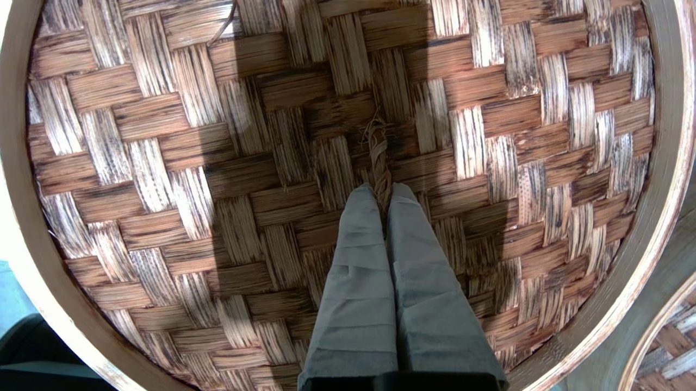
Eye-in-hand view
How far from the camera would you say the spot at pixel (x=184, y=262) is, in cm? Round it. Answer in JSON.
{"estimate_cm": 14}
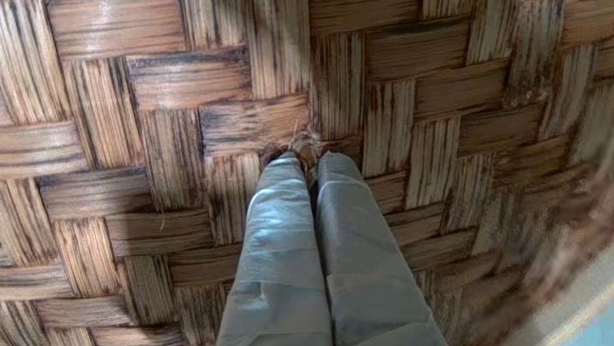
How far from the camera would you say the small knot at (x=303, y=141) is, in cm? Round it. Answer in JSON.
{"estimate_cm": 14}
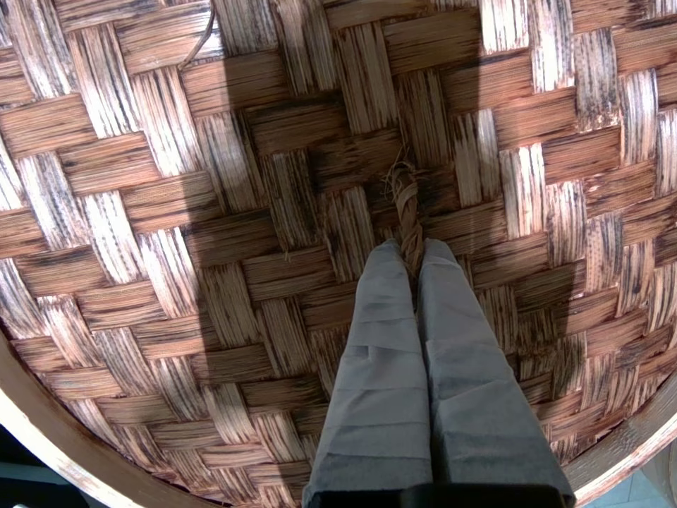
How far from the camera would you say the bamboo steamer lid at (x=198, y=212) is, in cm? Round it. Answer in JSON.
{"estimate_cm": 13}
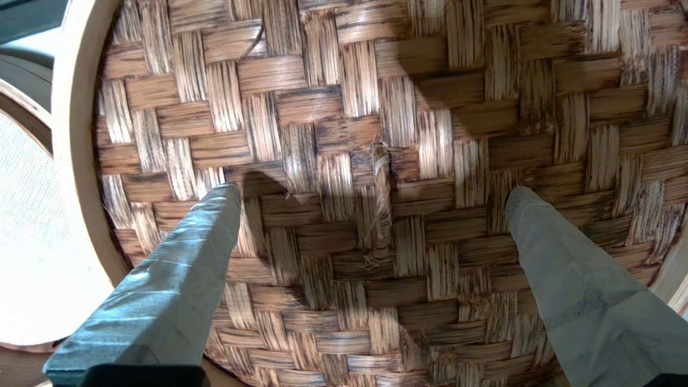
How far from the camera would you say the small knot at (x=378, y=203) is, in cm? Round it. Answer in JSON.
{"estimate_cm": 14}
